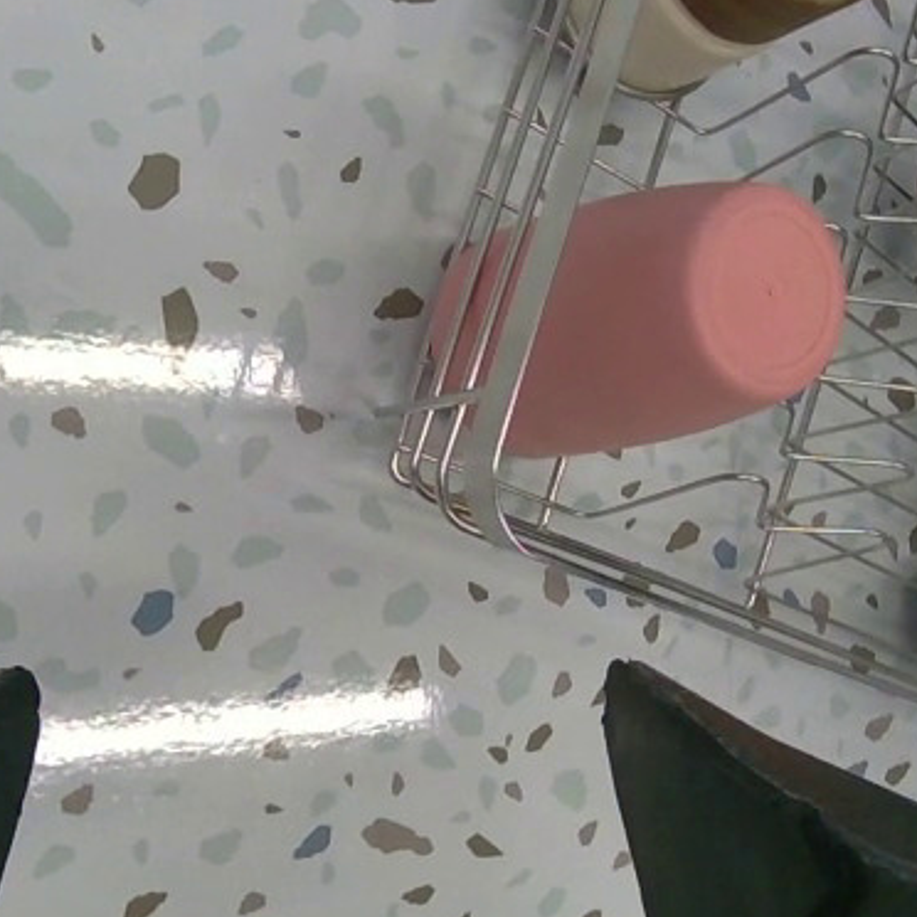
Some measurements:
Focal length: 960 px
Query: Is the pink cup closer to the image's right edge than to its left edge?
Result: yes
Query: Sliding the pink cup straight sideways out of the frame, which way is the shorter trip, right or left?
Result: right
